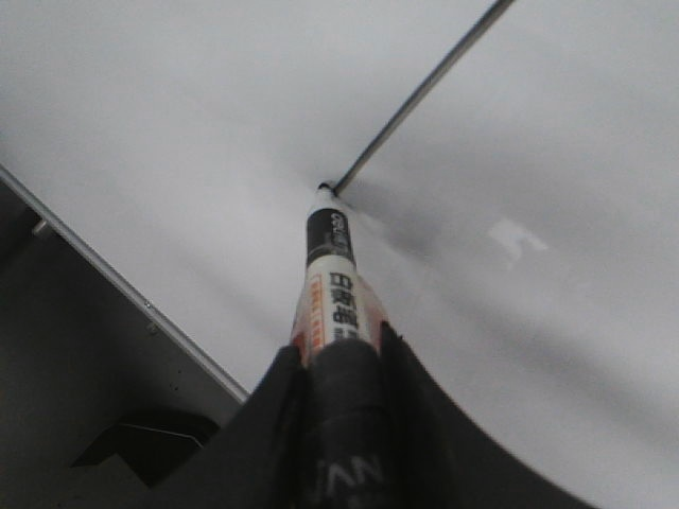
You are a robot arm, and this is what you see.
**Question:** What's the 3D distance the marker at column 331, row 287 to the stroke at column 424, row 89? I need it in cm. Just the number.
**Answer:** 6.9

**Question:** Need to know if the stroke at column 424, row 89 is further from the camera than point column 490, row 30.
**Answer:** Yes

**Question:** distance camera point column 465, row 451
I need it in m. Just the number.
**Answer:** 0.072

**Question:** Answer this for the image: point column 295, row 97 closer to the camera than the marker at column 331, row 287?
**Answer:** No

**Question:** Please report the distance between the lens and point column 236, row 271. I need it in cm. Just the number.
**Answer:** 28.3

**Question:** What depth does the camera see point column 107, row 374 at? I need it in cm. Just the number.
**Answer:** 108.4

